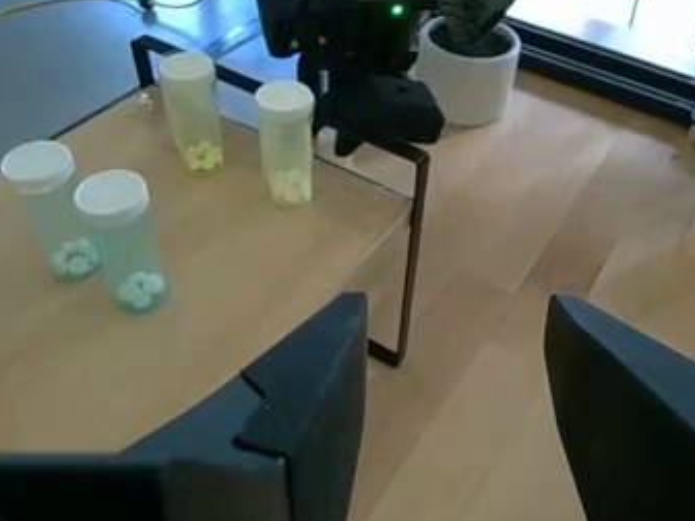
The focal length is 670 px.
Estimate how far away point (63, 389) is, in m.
0.266
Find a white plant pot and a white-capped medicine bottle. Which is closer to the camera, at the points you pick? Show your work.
White plant pot: at (470, 83), depth ≈ 65.1 cm
White-capped medicine bottle: at (40, 160), depth ≈ 27.5 cm
Depths: 27.5 < 65.1
Answer: white-capped medicine bottle
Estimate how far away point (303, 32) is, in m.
0.417
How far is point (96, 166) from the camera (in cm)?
36.6
